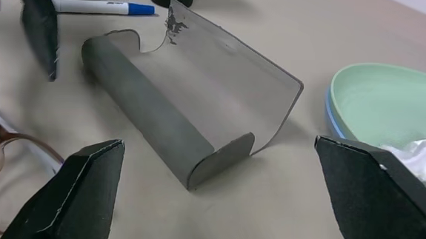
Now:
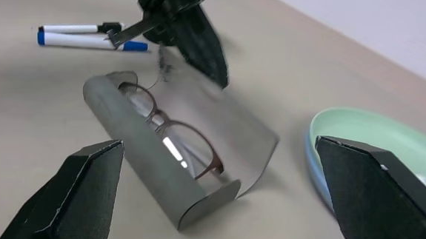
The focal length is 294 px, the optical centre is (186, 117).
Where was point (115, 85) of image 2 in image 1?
[115, 45]
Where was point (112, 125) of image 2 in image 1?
[112, 85]
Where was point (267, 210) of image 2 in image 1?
[284, 169]
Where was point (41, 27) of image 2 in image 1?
out of view
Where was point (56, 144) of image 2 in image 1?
[57, 107]
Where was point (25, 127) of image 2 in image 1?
[25, 92]
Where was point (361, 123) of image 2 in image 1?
[391, 76]
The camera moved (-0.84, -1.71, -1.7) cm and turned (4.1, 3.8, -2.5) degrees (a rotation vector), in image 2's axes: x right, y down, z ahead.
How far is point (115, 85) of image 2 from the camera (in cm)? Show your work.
In image 1: (115, 45)
Lens distortion: small
With the camera's turn undone = (115, 45) rotated by (-4.1, -3.8, 2.5) degrees = (98, 62)
Shift in y = 62 − 85 = -23 px
Pixels from centre = 62 − 117 = -55 px
Depth = (focal length × move down − pixels from centre × move ahead) / shift = (294 × (-1.71) − (-55) × (-1.7)) / (-23) = (-502.74 − 93.5) / (-23) = -596.24 / (-23) = 25.9 cm
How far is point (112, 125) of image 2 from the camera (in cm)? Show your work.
In image 1: (112, 85)
Lens distortion: small
With the camera's turn undone = (112, 85) rotated by (-4.1, -3.8, 2.5) degrees = (92, 102)
Shift in y = 102 − 125 = -23 px
Pixels from centre = 102 − 117 = -15 px
Depth = (focal length × move down − pixels from centre × move ahead) / shift = (294 × (-1.71) − (-15) × (-1.7)) / (-23) = (-502.74 − 25.5) / (-23) = -528.24 / (-23) = 23.0 cm
